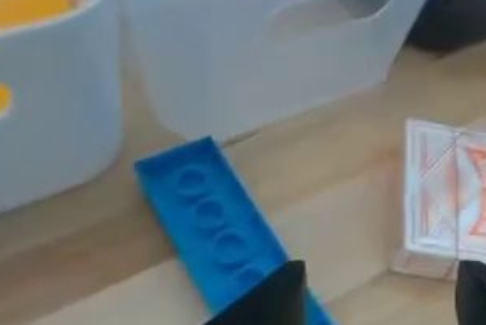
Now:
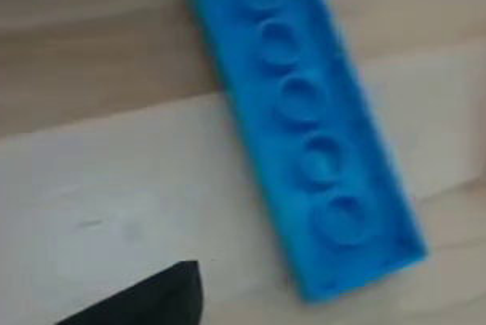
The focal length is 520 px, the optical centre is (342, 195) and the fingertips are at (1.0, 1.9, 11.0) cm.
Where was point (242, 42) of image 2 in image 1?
[184, 219]
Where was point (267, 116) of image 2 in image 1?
[209, 264]
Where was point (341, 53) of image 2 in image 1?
[255, 209]
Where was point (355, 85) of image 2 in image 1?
[268, 228]
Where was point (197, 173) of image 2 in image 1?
[167, 316]
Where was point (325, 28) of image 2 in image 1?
[242, 195]
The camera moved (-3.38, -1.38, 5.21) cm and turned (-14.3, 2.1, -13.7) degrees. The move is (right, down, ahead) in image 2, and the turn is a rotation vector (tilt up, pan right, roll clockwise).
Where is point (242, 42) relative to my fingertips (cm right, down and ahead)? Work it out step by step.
Match in image 1: (184, 219)
Lens distortion: small
With the camera's turn undone = (184, 219) rotated by (14.3, -2.1, 13.7) degrees = (173, 46)
Parallax in x = 173 − 242 = -69 px
Pixels from centre = 173 − 342 = -169 px
Depth = (focal length × move right − pixels from centre × move ahead) / parallax = (520 × (-3.38) − (-169) × 5.21) / (-69) = (-1757.6 − (-880.49)) / (-69) = -877.11 / (-69) = 12.7 cm
Right of the camera = (x − centre x) × depth / focal length = (242 − 342) × 12.7 / 520 = -2.4 cm
Down from the camera = (y − centre y) × depth / focal length = (42 − 195) × 12.7 / 520 = -3.7 cm
From the fingertips = (right, down, depth) − fingertips = (-2.4, -3.7, 12.7) − (1.0, 1.9, 11.0) = (-3.4, -5.6, 1.7) cm
Between the fingers? no
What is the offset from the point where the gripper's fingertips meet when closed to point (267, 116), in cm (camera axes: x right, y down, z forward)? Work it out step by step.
Match in image 1: (209, 264)
Lens distortion: small
With the camera's turn undone = (209, 264) rotated by (14.3, -2.1, 13.7) degrees = (191, 98)
Parallax in x = 191 − 267 = -76 px
Pixels from centre = 191 − 342 = -151 px
Depth = (focal length × move right − pixels from centre × move ahead) / parallax = (520 × (-3.38) − (-151) × 5.21) / (-76) = (-1757.6 − (-786.71)) / (-76) = -970.89 / (-76) = 12.8 cm
Right of the camera = (x − centre x) × depth / focal length = (267 − 342) × 12.8 / 520 = -1.8 cm
Down from the camera = (y − centre y) × depth / focal length = (116 − 195) × 12.8 / 520 = -1.9 cm
From the fingertips = (right, down, depth) − fingertips = (-1.8, -1.9, 12.8) − (1.0, 1.9, 11.0) = (-2.8, -3.8, 1.8) cm
Between the fingers? no
